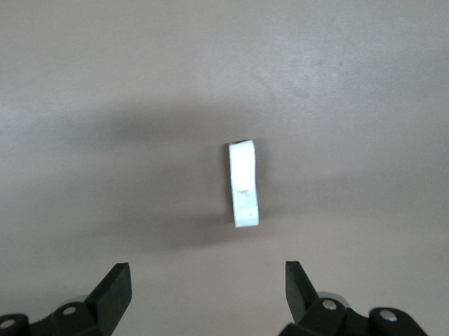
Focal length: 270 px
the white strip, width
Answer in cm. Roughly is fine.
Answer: 2
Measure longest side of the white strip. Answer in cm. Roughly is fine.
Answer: 7
